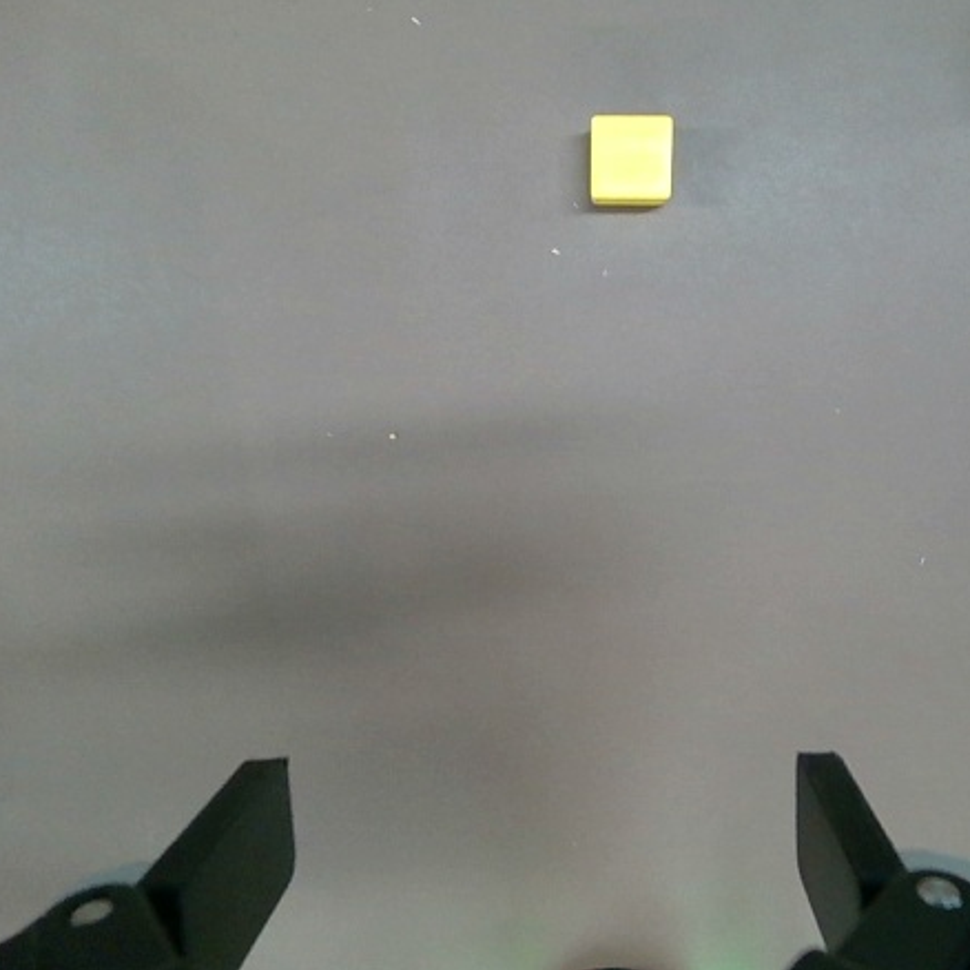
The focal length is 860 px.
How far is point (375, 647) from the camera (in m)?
0.638
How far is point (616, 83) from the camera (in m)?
0.560
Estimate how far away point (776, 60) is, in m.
0.556
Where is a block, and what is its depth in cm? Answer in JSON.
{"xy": [632, 160], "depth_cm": 52.5}
